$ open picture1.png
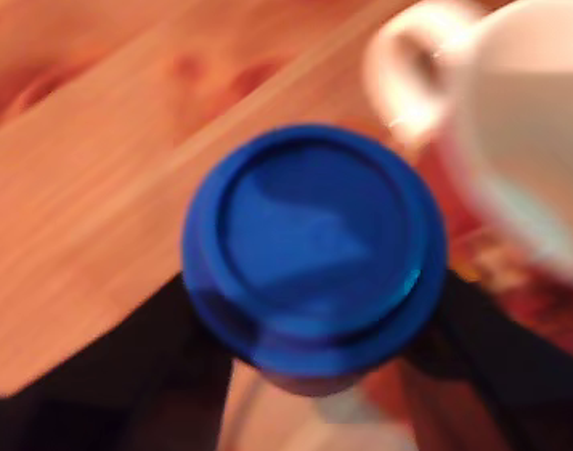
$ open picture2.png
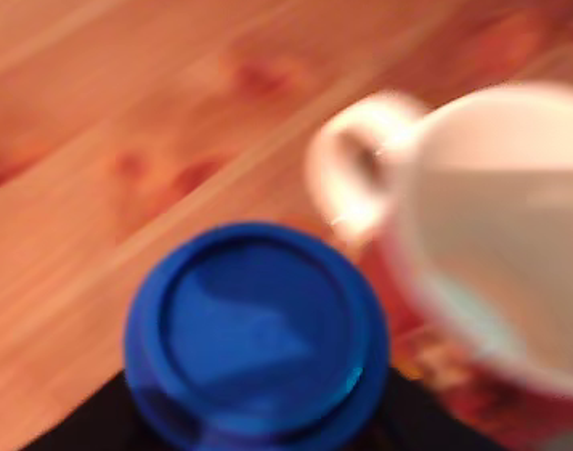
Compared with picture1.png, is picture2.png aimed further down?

no

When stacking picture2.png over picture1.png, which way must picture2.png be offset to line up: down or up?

up

